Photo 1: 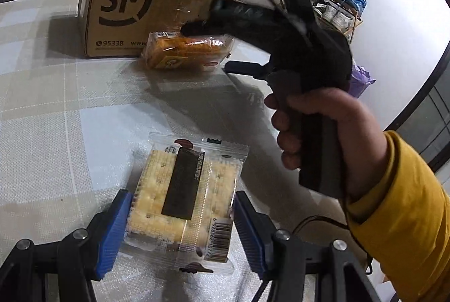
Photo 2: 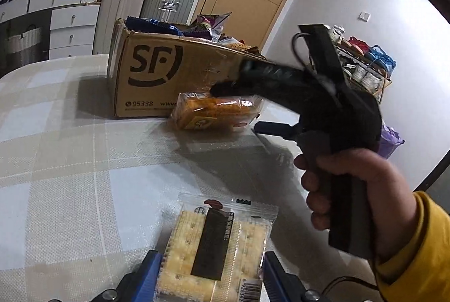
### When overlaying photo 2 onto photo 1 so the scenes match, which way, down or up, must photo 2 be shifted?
up

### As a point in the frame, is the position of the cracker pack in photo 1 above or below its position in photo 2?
above

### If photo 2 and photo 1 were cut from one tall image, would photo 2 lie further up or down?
up

